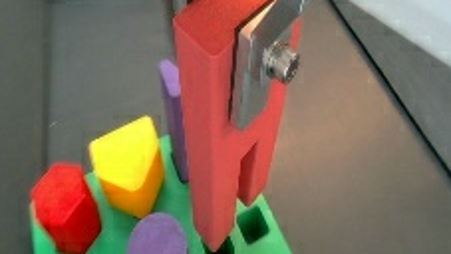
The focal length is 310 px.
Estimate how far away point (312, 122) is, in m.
0.435
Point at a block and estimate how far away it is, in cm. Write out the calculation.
Location: (126, 161)
Edge pixels: (101, 185), (161, 159)
Apparent size = sqrt((161 - 101)**2 + (185 - 159)**2) = 65 px
True size ~ 5.9 cm
Depth = focal length * true size / apparent size = 310 * 5.9 / 65 = 28.1 cm
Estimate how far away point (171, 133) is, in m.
0.313
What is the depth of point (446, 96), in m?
0.402
